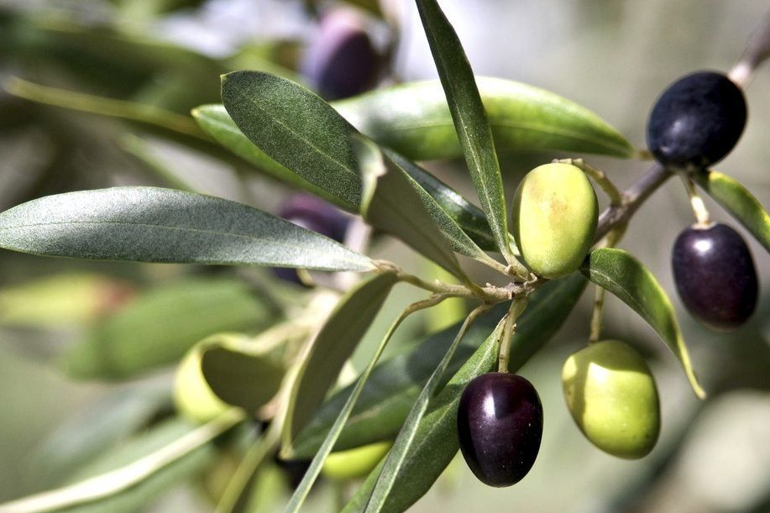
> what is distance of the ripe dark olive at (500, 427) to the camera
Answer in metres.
0.196 metres
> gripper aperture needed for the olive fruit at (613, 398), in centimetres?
1.5 centimetres
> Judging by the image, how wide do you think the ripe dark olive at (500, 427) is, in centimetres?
1.3 centimetres
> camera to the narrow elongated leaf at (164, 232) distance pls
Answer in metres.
0.207 metres
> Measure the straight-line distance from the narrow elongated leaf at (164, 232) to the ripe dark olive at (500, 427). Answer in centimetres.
6.1 centimetres
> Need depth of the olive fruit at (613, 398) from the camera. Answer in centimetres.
21.9 centimetres
